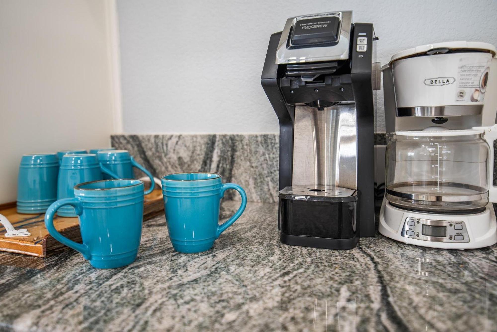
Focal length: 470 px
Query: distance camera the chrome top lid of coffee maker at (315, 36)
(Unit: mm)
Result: Estimated at 591mm.
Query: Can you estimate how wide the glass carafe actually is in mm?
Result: I'd estimate 151mm.
